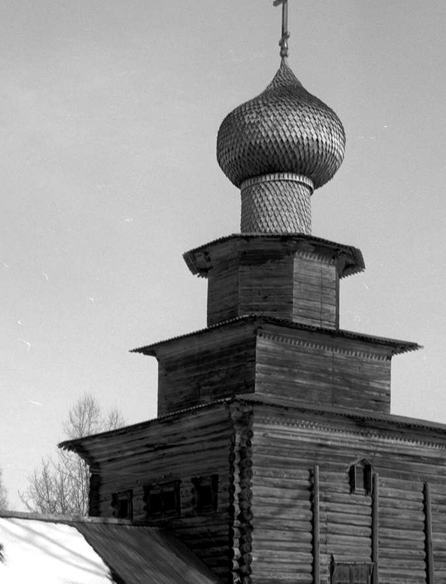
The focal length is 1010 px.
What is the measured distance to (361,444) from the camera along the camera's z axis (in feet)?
78.3

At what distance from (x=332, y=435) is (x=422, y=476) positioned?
9.63 feet

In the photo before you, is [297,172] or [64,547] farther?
[297,172]

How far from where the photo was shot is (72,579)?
19.4 meters

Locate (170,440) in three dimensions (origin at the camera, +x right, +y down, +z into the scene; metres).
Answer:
(-1.27, 3.62, 24.52)

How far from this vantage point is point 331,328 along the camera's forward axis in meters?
25.2

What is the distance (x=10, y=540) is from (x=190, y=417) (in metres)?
5.31

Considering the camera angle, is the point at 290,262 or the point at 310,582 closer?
the point at 310,582

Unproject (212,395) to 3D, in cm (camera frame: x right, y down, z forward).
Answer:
(-26, 257, 2512)

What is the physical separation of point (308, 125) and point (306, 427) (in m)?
8.75

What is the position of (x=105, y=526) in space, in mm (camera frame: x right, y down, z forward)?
(-2680, 5331, 22882)

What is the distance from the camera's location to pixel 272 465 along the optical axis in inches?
883

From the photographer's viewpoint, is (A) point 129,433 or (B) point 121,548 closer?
(B) point 121,548

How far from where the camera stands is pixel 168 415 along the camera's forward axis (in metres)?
24.2

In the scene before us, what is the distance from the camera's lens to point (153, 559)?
21.7 m

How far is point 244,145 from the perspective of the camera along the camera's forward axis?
90.2ft

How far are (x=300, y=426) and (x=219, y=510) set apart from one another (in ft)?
8.73

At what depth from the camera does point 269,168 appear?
27.5 m

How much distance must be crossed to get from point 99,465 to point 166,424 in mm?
3577

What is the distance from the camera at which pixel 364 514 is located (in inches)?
919

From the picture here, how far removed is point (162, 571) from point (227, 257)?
8811 millimetres
